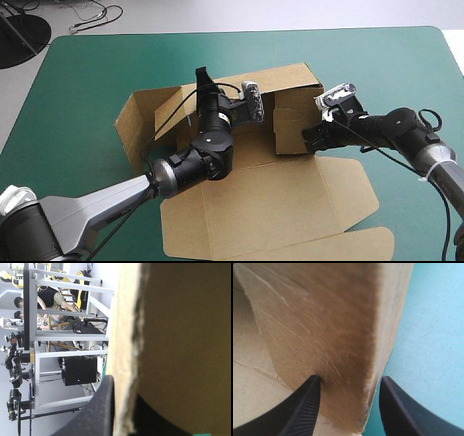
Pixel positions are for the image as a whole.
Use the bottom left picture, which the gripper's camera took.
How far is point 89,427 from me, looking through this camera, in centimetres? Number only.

6.3

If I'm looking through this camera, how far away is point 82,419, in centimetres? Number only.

7.0

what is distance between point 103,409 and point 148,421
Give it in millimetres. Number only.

20

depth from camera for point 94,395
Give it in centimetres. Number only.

8.9

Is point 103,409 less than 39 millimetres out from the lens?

nope

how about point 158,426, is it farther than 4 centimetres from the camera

yep

